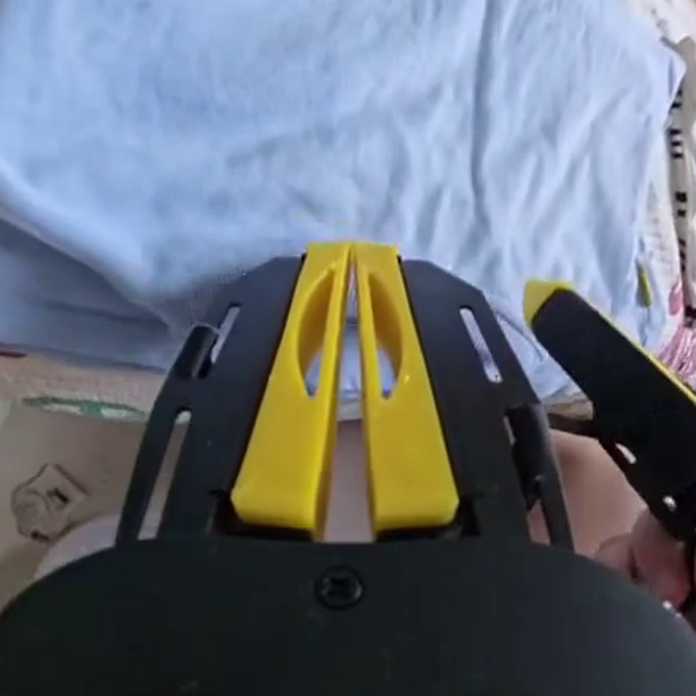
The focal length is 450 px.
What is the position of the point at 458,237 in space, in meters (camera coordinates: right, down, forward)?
(0.061, -0.059, 0.235)

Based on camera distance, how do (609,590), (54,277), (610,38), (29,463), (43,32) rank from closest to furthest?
1. (609,590)
2. (43,32)
3. (54,277)
4. (610,38)
5. (29,463)

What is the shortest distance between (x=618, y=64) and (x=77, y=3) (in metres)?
0.389

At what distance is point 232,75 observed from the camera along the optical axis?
0.525 ft

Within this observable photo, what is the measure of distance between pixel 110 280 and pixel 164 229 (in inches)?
1.13

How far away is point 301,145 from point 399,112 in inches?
2.43

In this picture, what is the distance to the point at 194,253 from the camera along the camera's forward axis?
169 millimetres

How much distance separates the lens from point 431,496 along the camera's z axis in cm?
7.0

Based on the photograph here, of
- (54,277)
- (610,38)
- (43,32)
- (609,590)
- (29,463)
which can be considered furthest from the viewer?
(29,463)

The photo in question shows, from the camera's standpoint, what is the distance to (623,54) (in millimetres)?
278

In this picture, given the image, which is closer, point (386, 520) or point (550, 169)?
point (386, 520)

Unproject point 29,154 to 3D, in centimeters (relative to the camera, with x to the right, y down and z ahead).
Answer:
(-11.7, -6.3, 12.6)

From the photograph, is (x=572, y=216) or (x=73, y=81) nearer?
(x=73, y=81)

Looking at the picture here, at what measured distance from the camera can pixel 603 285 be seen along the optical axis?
314mm

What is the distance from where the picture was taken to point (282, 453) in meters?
0.076

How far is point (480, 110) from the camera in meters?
0.231

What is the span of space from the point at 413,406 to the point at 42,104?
6.31 inches

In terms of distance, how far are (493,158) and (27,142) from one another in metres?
0.241

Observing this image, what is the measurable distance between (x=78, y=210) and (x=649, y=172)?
0.429m

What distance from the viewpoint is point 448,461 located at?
0.074 metres

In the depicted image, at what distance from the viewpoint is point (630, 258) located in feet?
1.063

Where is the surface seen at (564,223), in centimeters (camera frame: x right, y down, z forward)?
(15.3, -8.1, 28.2)

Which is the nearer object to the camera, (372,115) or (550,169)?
(372,115)
